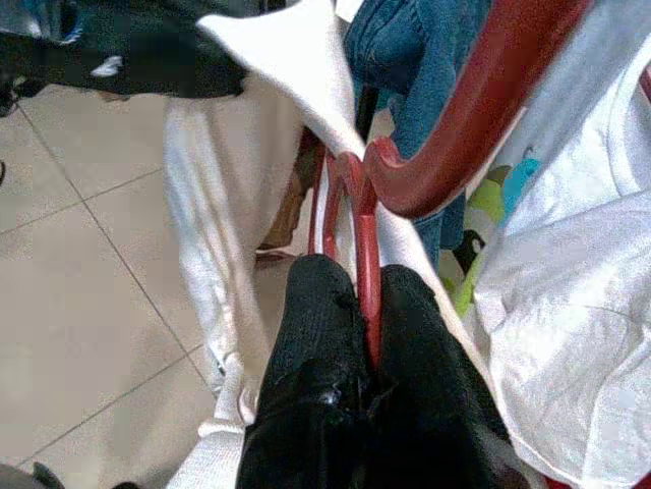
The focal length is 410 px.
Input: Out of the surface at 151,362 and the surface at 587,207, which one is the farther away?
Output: The surface at 151,362
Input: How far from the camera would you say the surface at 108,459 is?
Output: About 758 mm
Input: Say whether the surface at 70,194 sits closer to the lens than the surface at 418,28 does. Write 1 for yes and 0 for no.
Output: 0
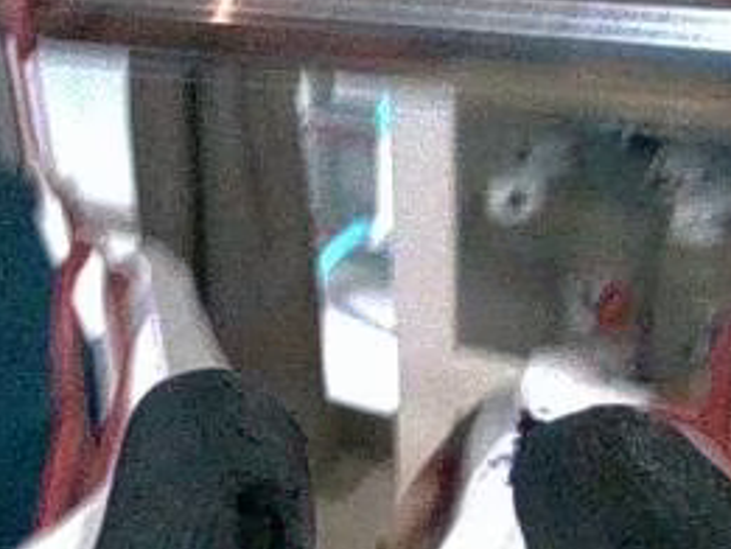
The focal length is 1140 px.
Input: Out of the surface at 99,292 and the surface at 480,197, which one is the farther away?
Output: The surface at 480,197
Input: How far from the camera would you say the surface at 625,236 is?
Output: About 989 mm
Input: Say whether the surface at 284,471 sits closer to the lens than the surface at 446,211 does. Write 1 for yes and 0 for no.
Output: 1
